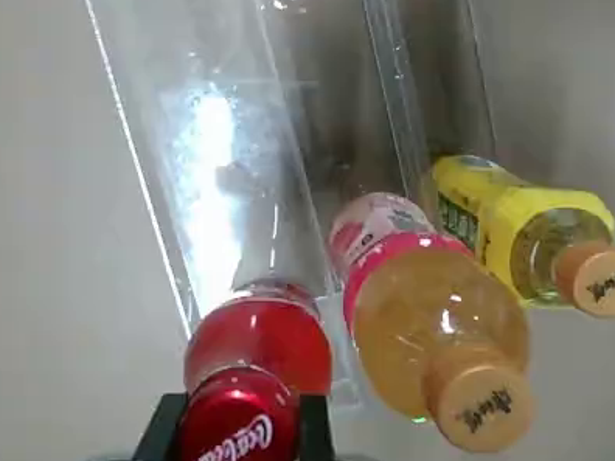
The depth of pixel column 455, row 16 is 44.0cm.
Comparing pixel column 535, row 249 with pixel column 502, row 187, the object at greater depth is pixel column 502, row 187.
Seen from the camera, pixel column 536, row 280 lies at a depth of 28.9cm.
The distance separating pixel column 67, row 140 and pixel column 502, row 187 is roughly 31.6cm.
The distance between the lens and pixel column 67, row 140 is 45.2cm.
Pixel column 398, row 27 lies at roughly 44.1cm from the camera.
